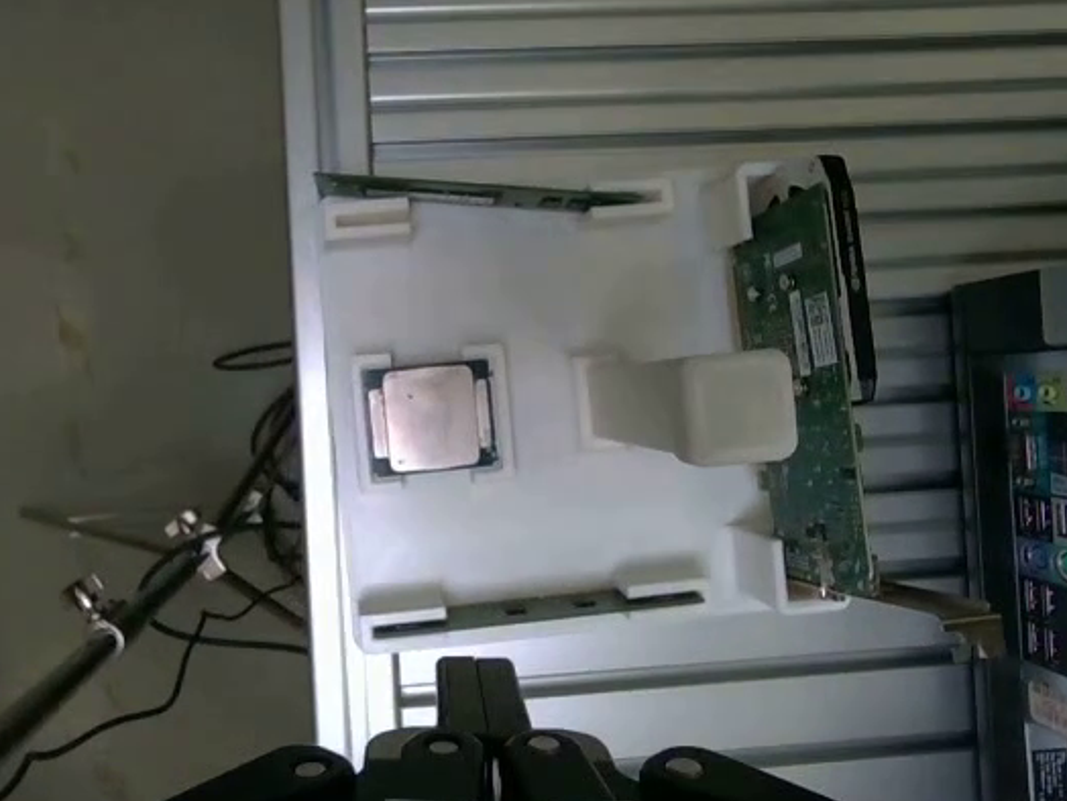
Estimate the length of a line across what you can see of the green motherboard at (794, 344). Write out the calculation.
Actual size: about 14.5 cm
Opposite edges: (777, 201), (825, 588)
Apparent size = sqrt((825 - 777)^2 + (588 - 201)^2) = 390 px
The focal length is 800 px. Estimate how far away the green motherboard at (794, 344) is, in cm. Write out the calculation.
Distance from the camera = focal length * actual size / apparent size = 800 * 14.5 / 390 = 29.7 cm
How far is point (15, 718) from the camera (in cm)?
37.4
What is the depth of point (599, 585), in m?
0.344
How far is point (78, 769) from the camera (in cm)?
117.9
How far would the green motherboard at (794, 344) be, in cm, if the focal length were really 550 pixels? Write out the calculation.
Distance from the camera = focal length * actual size / apparent size = 550 * 14.5 / 390 = 20.4 cm
